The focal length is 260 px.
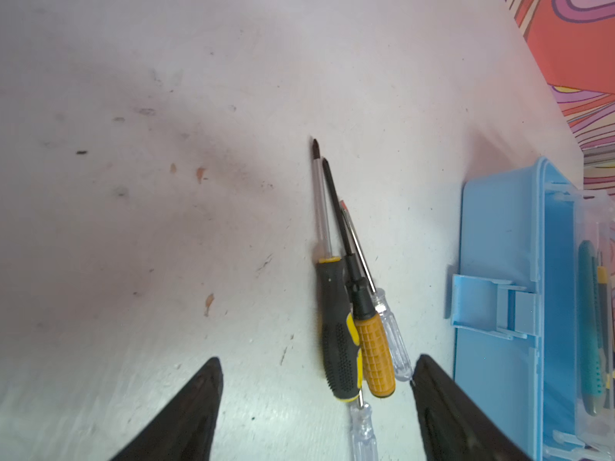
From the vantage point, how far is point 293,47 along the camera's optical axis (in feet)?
0.560

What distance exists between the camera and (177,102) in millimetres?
133

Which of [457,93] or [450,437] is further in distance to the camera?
[457,93]

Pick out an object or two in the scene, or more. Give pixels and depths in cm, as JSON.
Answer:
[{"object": "screwdrivers", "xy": [372, 350], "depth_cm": 17.7}]

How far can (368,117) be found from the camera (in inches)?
8.14

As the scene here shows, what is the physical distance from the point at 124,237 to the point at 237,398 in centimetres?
9.9

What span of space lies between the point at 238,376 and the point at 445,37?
36.0cm

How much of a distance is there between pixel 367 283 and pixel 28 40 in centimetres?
20.2

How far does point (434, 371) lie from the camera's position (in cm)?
8.2

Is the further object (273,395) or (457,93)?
(457,93)

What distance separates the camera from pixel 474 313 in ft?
0.776

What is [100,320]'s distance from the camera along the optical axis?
11.6 centimetres

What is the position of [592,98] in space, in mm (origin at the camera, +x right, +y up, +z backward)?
(600, 259, -513)

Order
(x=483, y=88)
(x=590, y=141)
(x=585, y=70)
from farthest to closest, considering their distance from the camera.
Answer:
1. (x=590, y=141)
2. (x=585, y=70)
3. (x=483, y=88)

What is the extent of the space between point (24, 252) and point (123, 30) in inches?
3.93

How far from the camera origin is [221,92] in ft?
0.475

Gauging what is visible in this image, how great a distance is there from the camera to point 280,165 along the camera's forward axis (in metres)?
0.163

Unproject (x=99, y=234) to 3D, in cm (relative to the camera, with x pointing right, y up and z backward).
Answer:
(-9.0, -0.2, -11.6)
